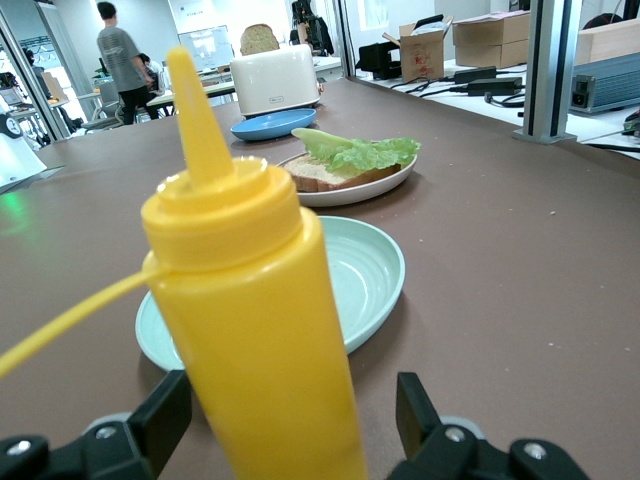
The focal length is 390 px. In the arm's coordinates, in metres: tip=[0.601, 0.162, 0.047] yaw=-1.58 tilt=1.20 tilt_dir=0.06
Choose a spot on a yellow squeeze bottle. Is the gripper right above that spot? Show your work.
Yellow squeeze bottle: at (255, 320)
Spot straight below the gripper: (320, 454)
Offset right in the image ≈ 0.009 m (as if seen from straight overhead; perspective puts the point's pixel left of the landing spot)
Offset up in the image ≈ -0.049 m (as if seen from straight overhead; perspective puts the point's pixel above the landing spot)
Image right, in the arm's axes = (cos(yaw), sin(yaw)) = (cos(-1.58), sin(-1.58)) = (-0.009, -1.000)
Image up, in the arm's axes = (-sin(yaw), cos(yaw)) = (1.000, -0.009)
Move = offset right × image right + offset up × image up = 0.009 × (-0.009, -1.000) + (-0.049) × (1.000, -0.009) = (-0.049, -0.009) m
New position = tip + move = (0.601, 0.162) + (-0.049, -0.009) = (0.552, 0.153) m
Distance to move = √((-0.049)² + (-0.009)²) = 0.050 m
Lined up (within 0.02 m)? 0.050 ≥ 0.02, so no
